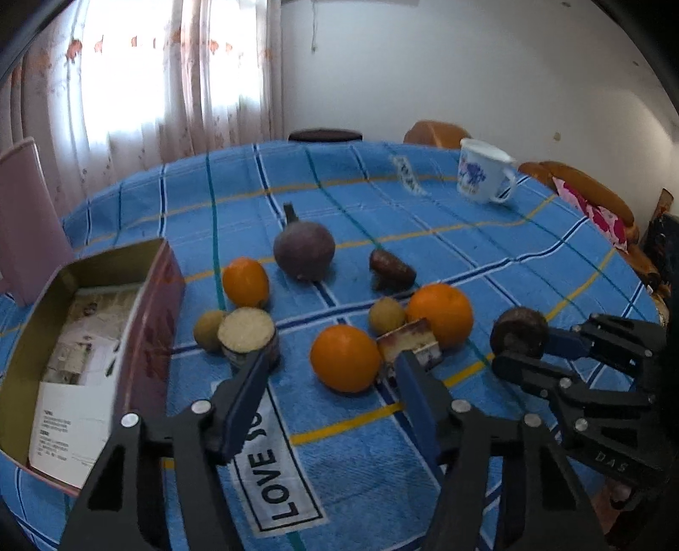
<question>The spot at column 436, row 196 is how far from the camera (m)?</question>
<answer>0.372 m</answer>
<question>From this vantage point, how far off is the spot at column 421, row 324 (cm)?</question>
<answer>13.4 cm</answer>
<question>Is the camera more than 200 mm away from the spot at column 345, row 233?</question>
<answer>yes</answer>
